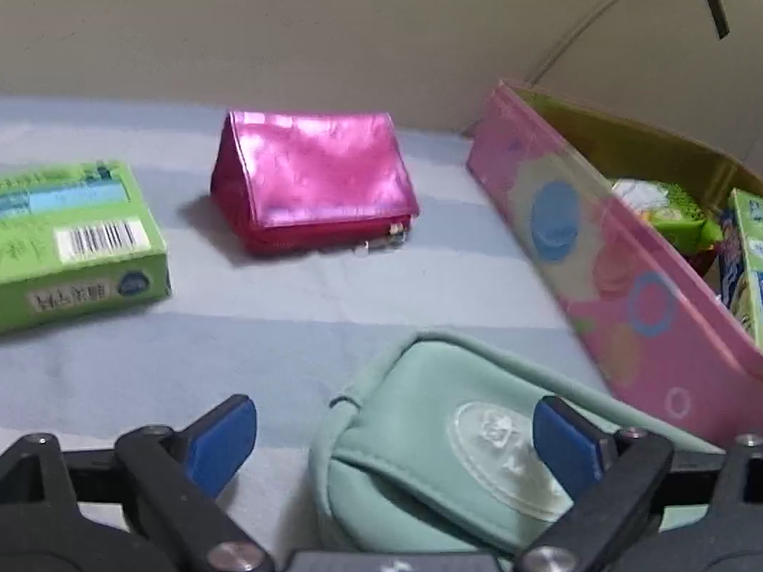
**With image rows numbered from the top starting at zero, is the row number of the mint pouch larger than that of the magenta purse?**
yes

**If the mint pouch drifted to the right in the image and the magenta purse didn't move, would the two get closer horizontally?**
no

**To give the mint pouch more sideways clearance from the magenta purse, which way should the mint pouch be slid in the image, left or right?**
right

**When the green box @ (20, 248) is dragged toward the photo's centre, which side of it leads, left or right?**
right

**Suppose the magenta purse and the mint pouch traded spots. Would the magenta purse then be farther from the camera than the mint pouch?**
no

